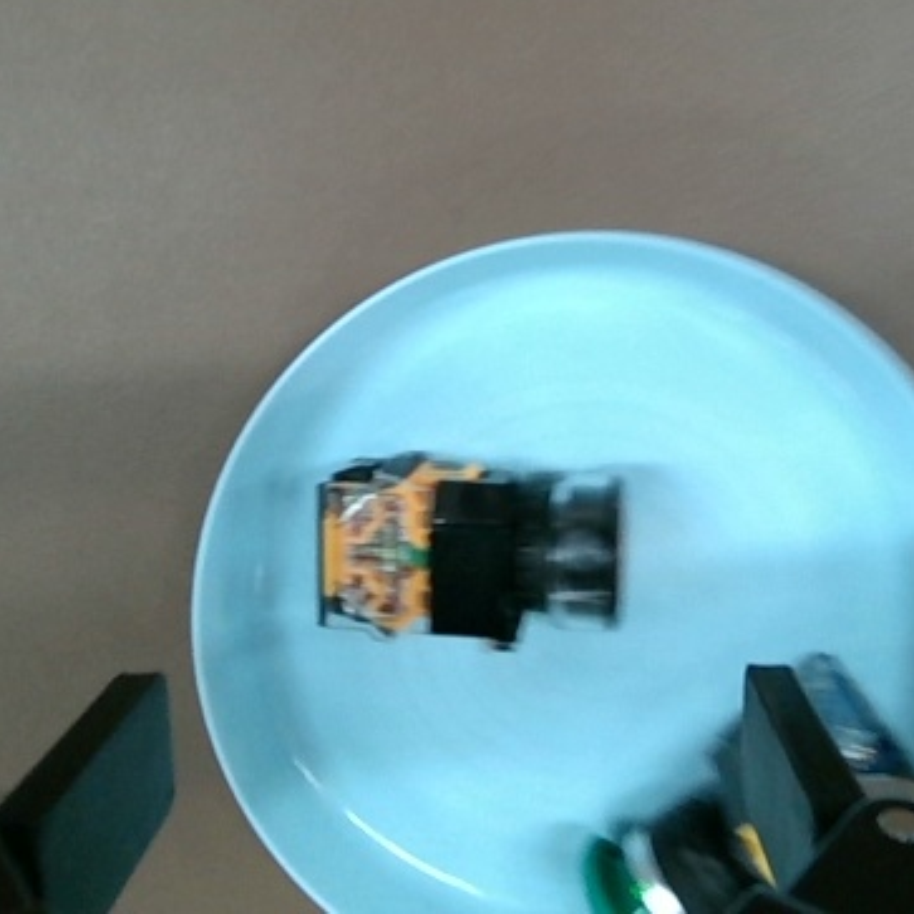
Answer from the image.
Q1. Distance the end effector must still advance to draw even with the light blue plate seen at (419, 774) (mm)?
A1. 70 mm

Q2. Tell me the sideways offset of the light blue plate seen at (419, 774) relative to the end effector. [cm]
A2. Left by 1.5 cm

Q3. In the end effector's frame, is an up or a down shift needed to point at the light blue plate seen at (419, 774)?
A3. Down

